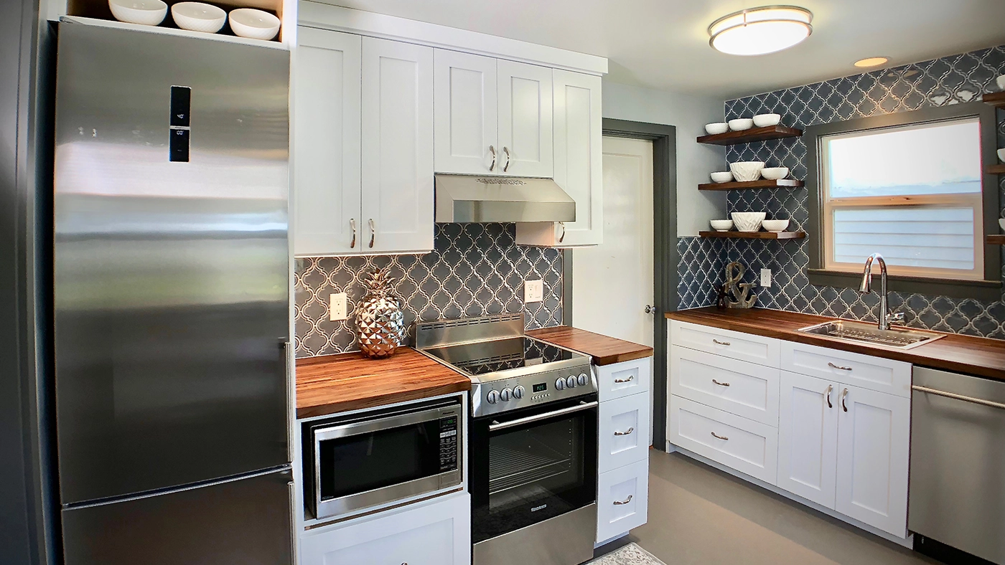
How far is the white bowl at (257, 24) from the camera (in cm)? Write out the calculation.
Edge pixels: (228, 20), (280, 27)
Real span: about 15.8 cm
Span in pixels = sqrt((280 - 228)^2 + (27 - 20)^2) = 52 px
Focal length: about 570 px
Depth = focal length * real span / span in pixels = 570 * 15.8 / 52 = 173.2 cm
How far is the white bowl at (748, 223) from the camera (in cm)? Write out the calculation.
Edge pixels: (730, 215), (766, 215)
Real span: about 22.0 cm
Span in pixels = 766 - 730 = 36 px
Depth = focal length * real span / span in pixels = 570 * 22.0 / 36 = 348.3 cm
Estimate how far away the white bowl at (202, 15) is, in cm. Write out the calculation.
Edge pixels: (170, 11), (226, 19)
Real span: about 16.3 cm
Span in pixels = sqrt((226 - 170)^2 + (19 - 11)^2) = 57 px
Depth = focal length * real span / span in pixels = 570 * 16.3 / 57 = 163.0 cm
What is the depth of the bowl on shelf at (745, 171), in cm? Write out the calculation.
Edge pixels: (729, 166), (764, 165)
Real span: about 21.8 cm
Span in pixels = sqrt((764 - 729)^2 + (166 - 165)^2) = 35 px
Depth = focal length * real span / span in pixels = 570 * 21.8 / 35 = 355.0 cm
